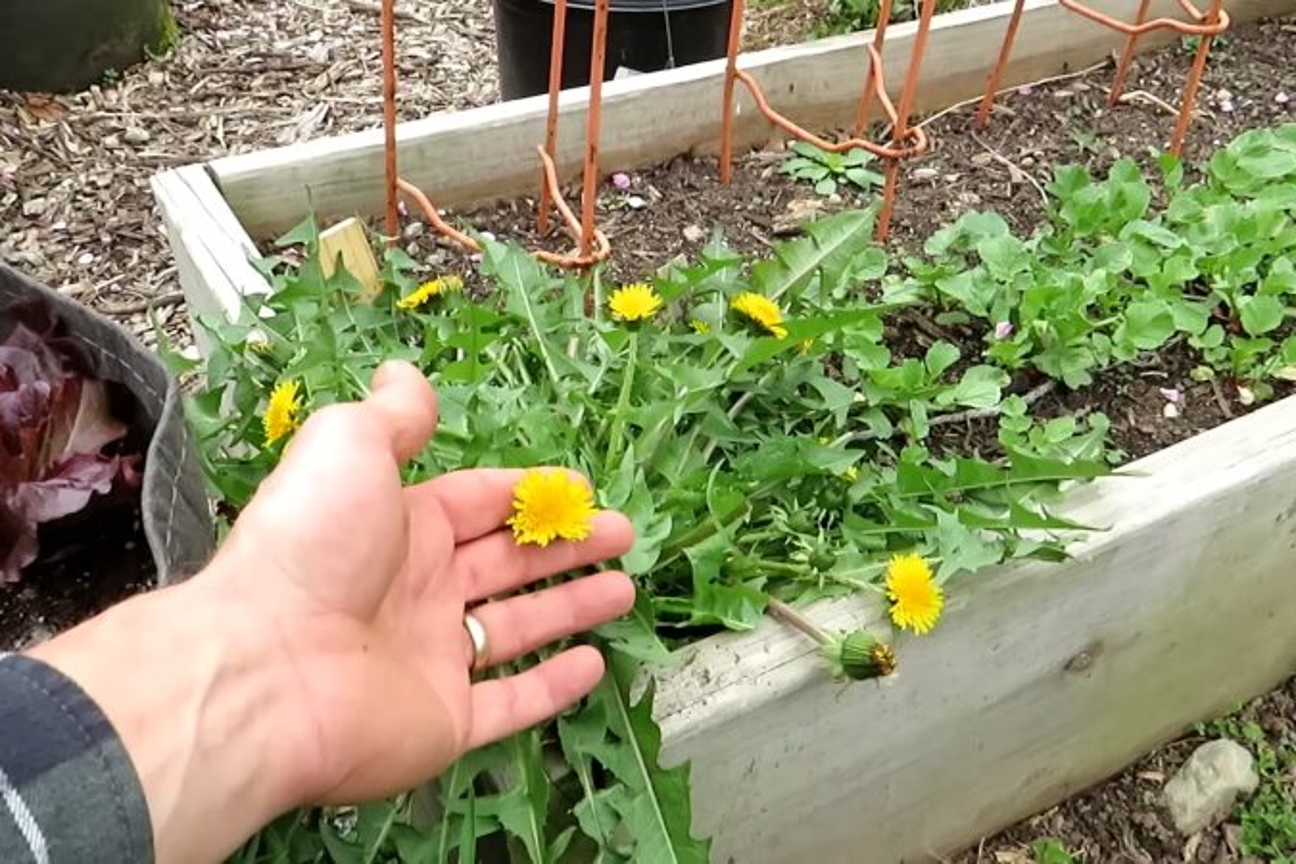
Q1. Who's farther from the camera here, the flower stem at (623, 406) or the small rock at (1210, 786)?
A1. small rock

